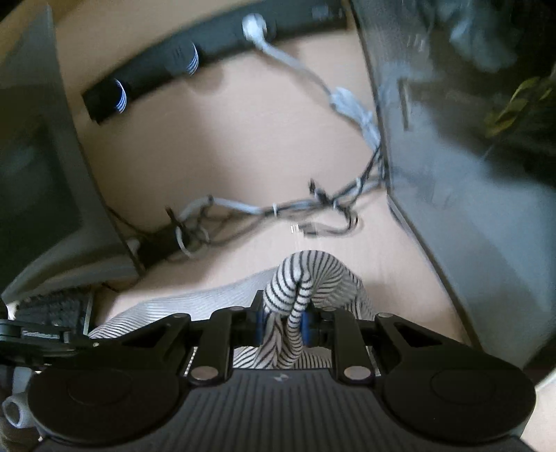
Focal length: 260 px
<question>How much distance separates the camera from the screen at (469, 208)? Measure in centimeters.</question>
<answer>17.6cm</answer>
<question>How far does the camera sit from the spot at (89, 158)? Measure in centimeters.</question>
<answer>42.1cm</answer>
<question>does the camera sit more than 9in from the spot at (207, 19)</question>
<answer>yep</answer>
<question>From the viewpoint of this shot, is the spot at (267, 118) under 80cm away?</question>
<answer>yep</answer>
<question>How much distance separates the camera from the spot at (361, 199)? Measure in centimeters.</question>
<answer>45.5cm</answer>
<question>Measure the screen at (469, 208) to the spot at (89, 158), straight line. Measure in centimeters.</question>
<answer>62.7cm</answer>
